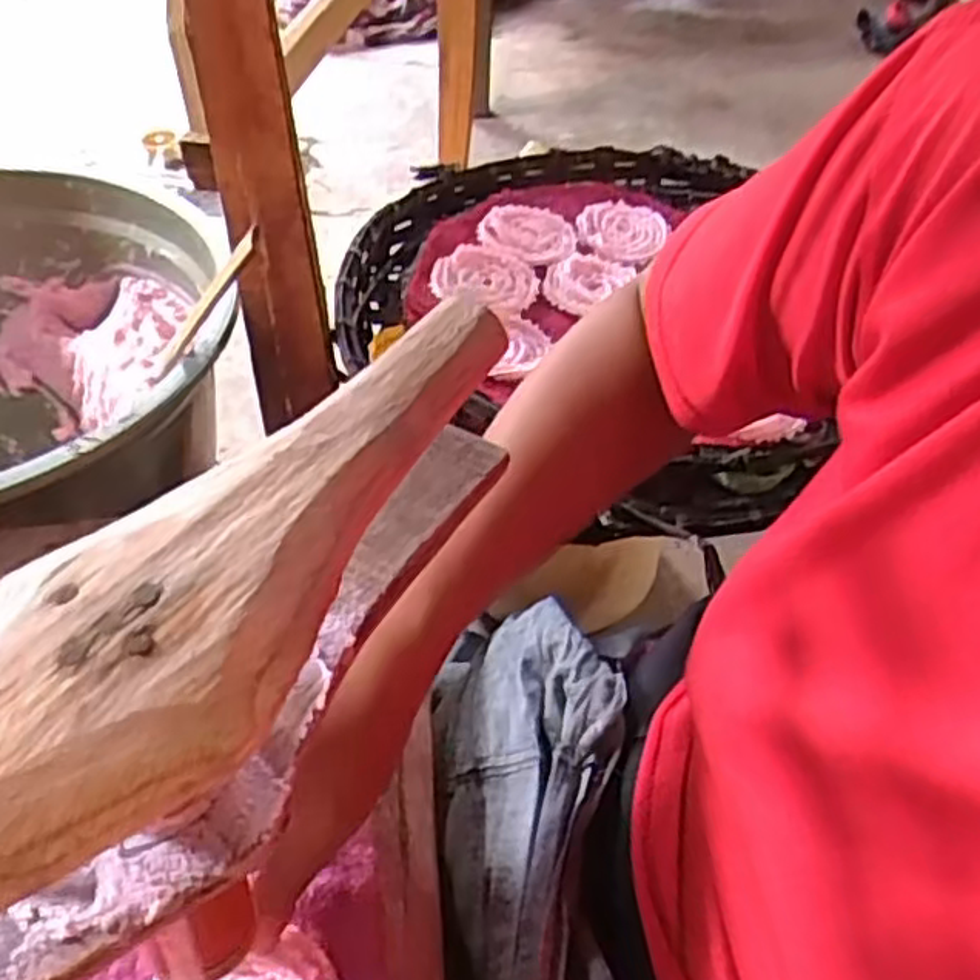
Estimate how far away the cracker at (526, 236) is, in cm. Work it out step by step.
Edge pixels: (486, 213), (574, 252)
Physical size ≈ 7.6 cm
Size in pixels = √((574 - 486)² + (252 - 213)²) = 96 px
Focal length ≈ 950 px
Distance from the camera = focal length · physical size / size in pixels = 950 · 7.6 / 96 = 75.2 cm
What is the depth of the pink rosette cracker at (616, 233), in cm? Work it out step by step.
Edge pixels: (575, 220), (664, 242)
Physical size ≈ 7.5 cm
Size in pixels = √((664 - 575)² + (242 - 220)²) = 92 px
Distance from the camera = focal length · physical size / size in pixels = 950 · 7.5 / 92 = 77.4 cm
